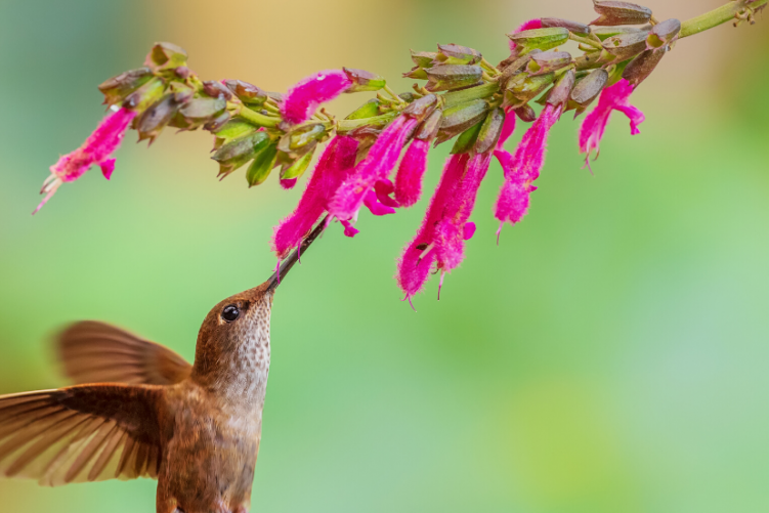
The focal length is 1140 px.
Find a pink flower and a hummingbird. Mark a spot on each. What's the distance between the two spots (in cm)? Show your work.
Pink flower: pixel (444, 223), depth ~ 25.3 cm
Hummingbird: pixel (141, 442), depth ~ 31.8 cm
Gap across the image ~ 9.2 cm
Depth gap = 31.8 - 25.3 = 6.5 cm
Distance = sqrt(gap across the image**2 + depth gap**2) = sqrt(9.2**2 + 6.5**2) = 11.3 cm
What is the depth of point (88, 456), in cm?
31.5
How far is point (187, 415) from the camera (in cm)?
29.6
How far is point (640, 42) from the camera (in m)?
0.226
